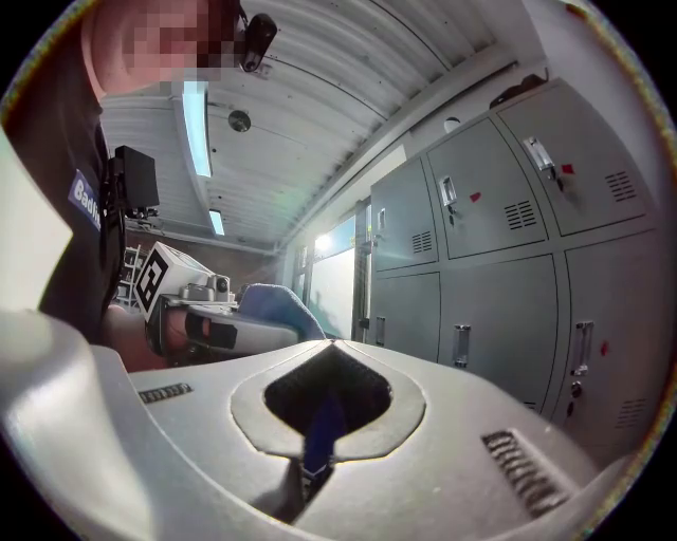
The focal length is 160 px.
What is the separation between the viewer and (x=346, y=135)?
138.3cm

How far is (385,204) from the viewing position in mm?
643

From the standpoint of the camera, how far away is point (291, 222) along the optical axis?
325.7 cm

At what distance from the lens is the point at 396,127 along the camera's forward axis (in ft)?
3.523

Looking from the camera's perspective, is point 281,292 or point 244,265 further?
point 244,265

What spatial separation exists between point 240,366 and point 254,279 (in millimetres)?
4441

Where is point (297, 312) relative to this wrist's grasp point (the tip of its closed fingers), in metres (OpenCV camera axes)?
(-0.029, -0.011, 0.035)

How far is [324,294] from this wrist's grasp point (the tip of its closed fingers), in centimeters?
252.3

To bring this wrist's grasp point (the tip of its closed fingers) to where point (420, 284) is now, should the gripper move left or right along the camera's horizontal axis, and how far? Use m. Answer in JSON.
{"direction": "right", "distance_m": 0.265}

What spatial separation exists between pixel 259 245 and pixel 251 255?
34.4 centimetres

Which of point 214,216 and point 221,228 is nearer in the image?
point 214,216

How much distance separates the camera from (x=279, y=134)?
4.399ft

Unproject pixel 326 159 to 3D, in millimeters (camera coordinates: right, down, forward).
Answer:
(-131, -1287, 1697)

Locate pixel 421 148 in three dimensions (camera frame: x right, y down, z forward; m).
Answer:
(0.634, -0.892, 0.960)

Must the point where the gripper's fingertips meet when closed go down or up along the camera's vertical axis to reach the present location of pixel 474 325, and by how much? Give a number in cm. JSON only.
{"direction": "down", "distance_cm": 9.2}

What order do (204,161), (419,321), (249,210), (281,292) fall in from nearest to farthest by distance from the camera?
(281,292), (419,321), (204,161), (249,210)

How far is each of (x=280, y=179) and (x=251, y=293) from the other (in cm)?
235.6

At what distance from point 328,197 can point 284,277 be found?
2.321 metres

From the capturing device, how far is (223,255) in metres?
3.669

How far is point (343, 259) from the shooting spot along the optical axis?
228.2cm

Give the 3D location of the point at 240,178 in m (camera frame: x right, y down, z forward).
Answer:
(-1.386, -1.273, 1.918)

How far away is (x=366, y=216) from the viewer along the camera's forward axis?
2011mm

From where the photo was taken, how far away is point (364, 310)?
5.547 ft

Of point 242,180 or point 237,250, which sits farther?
point 237,250

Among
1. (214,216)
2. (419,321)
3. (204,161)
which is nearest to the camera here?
(419,321)

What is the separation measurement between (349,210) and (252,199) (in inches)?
65.13

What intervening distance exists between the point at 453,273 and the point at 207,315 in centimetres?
50.0
